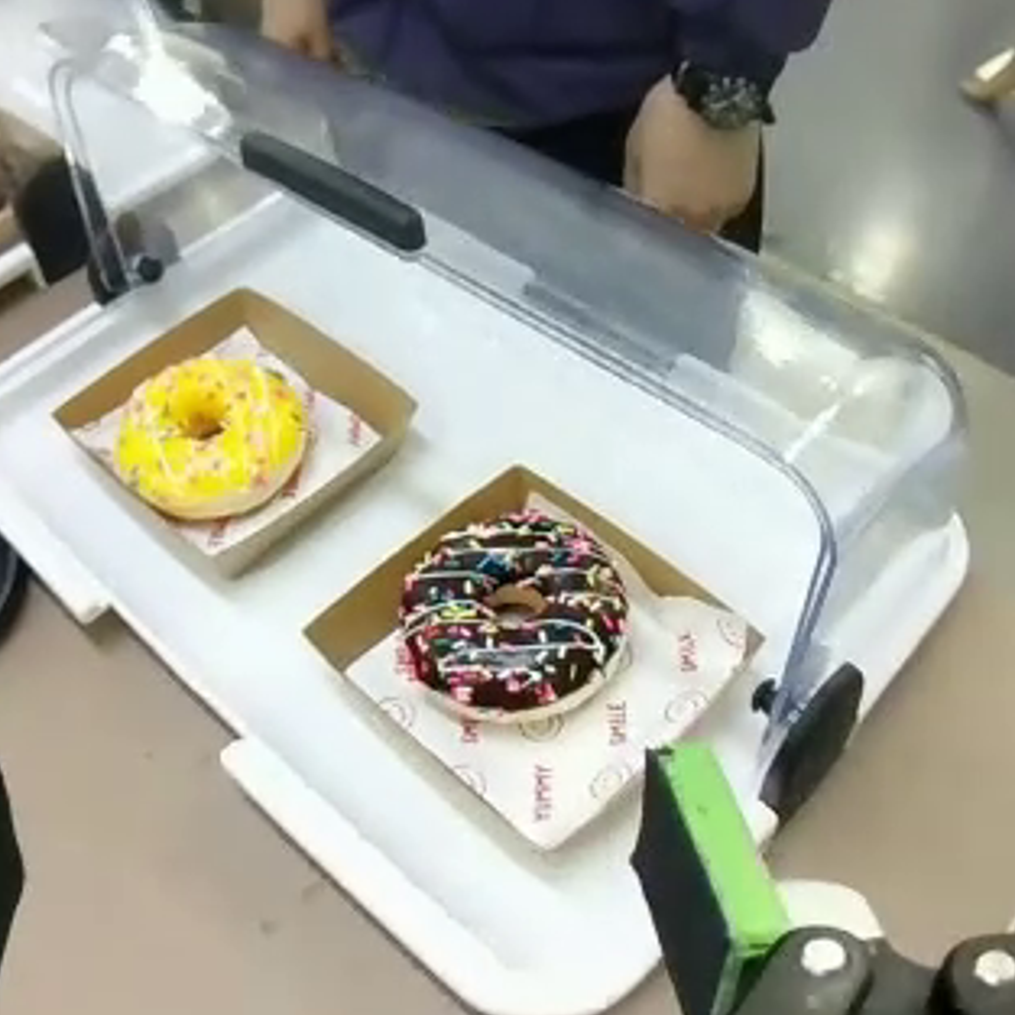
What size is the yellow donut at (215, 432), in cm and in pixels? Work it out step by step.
Actual span ≈ 8.9 cm
Endpoints: (148, 500), (274, 374)
Span in pixels = √((274 − 148)² + (500 − 374)²) = 178 px
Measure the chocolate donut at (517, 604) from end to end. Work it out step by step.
Actual span ≈ 9.1 cm
Endpoints: (403, 616), (627, 616)
Span in pixels = 627 − 403 = 224 px
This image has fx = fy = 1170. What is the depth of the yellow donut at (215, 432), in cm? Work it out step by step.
Depth = focal length × actual span ÷ span in pixels = 1170 × 8.9 ÷ 178 = 58.5 cm
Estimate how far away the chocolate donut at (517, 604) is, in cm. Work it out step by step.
Depth = focal length × actual span ÷ span in pixels = 1170 × 9.1 ÷ 224 = 47.5 cm
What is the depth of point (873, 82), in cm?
246.0
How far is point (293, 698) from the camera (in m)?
0.489
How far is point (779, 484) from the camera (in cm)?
54.8
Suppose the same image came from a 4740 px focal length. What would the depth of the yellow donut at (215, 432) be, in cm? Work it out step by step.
Depth = focal length × actual span ÷ span in pixels = 4740 × 8.9 ÷ 178 = 237.0 cm
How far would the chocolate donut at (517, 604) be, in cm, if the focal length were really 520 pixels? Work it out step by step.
Depth = focal length × actual span ÷ span in pixels = 520 × 9.1 ÷ 224 = 21.1 cm
